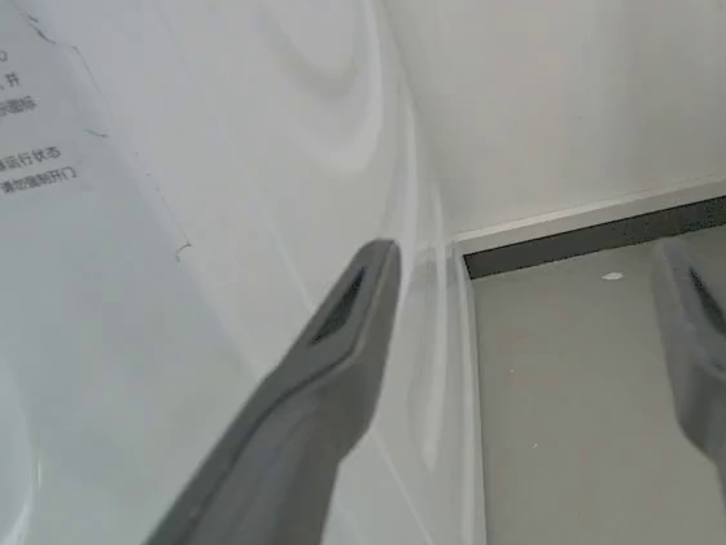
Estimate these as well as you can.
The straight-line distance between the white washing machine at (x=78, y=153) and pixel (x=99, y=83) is 21mm.
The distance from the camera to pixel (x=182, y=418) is 247mm.
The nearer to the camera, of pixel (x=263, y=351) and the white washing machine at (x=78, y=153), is the white washing machine at (x=78, y=153).
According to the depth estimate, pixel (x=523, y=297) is 761mm from the camera.
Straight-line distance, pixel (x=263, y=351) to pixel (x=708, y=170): 651mm.
